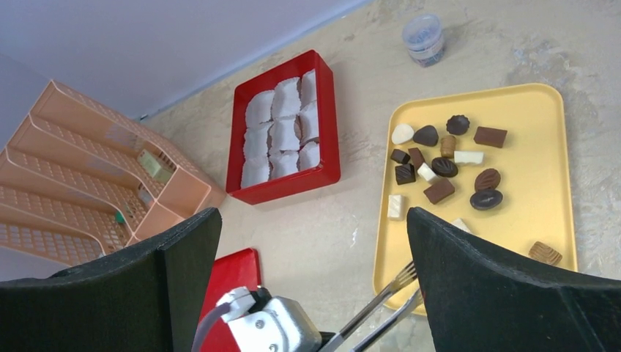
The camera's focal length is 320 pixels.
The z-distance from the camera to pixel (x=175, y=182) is 25 in.
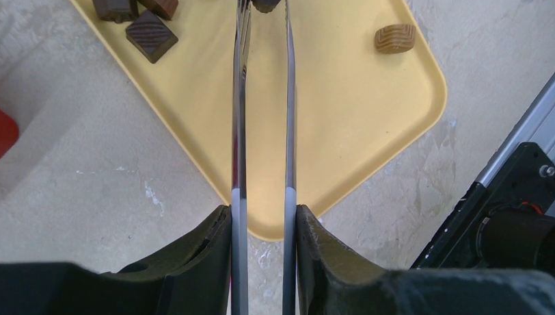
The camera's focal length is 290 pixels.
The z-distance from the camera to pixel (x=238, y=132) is 6 in.
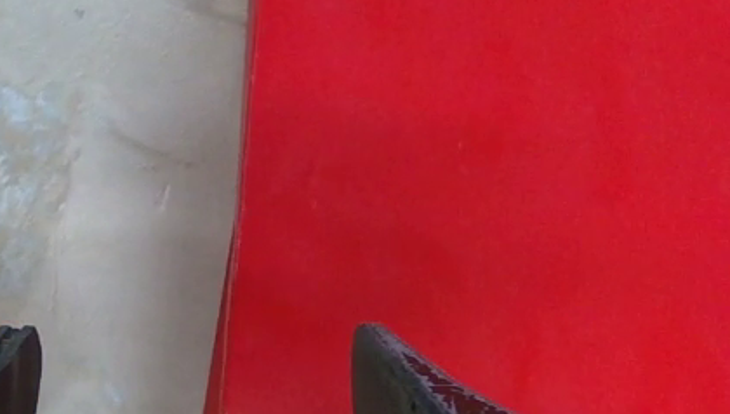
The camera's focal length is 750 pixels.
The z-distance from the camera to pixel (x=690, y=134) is 10 in.
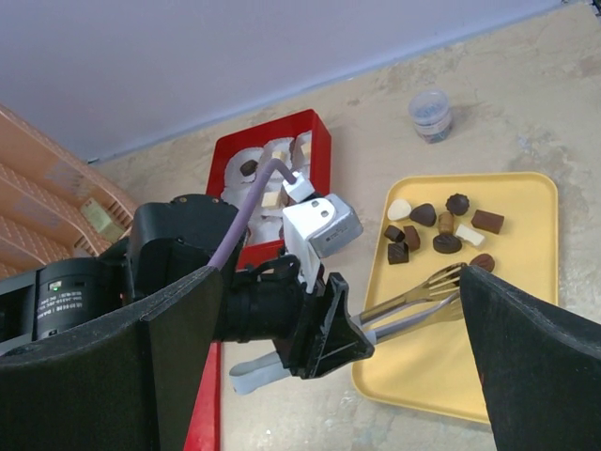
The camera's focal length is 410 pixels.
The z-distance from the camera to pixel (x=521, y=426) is 4 in.
